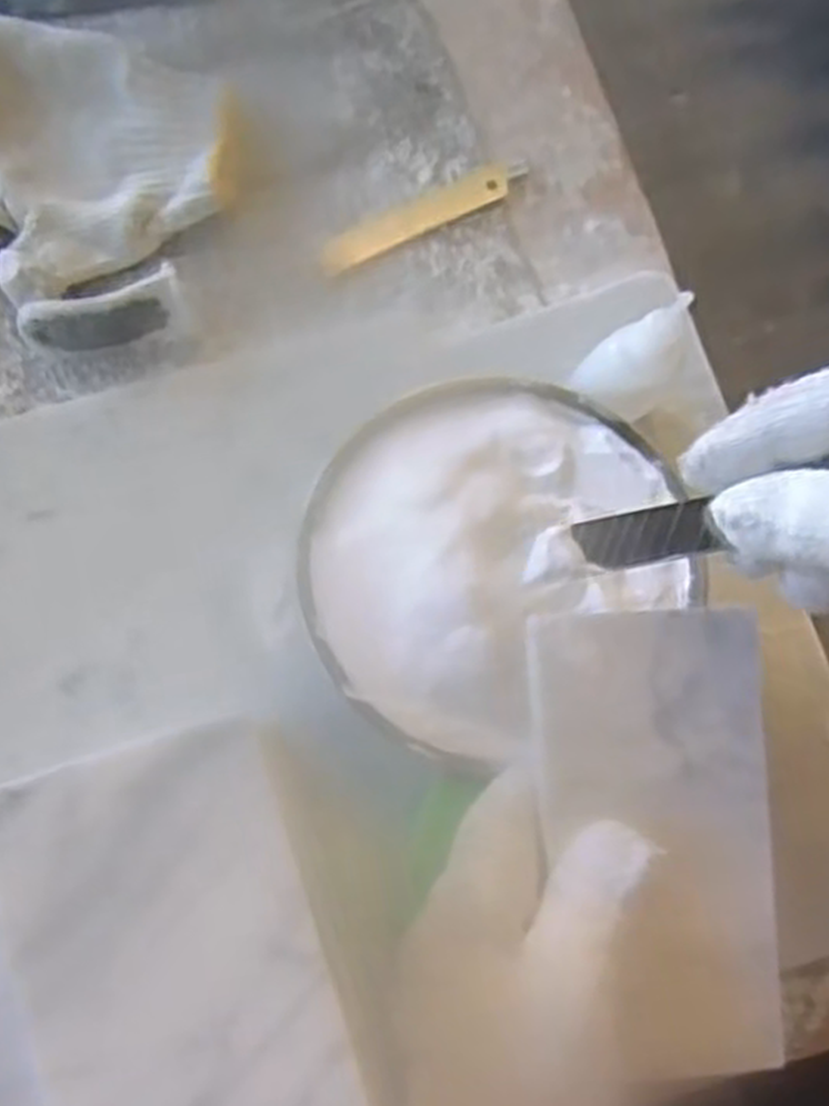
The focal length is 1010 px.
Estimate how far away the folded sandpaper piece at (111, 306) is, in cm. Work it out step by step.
Edge pixels: (25, 337), (180, 290)
True span ≈ 6.8 cm
Apparent span = √((180 - 25)² + (337 - 290)²) = 162 px
Depth = focal length × true span / apparent span = 1010 × 6.8 / 162 = 42.4 cm
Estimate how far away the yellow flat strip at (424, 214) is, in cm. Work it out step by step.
Edge pixels: (321, 262), (526, 168)
True span ≈ 10.3 cm
Apparent span = √((526 - 321)² + (262 - 168)²) = 226 px
Depth = focal length × true span / apparent span = 1010 × 10.3 / 226 = 46.0 cm
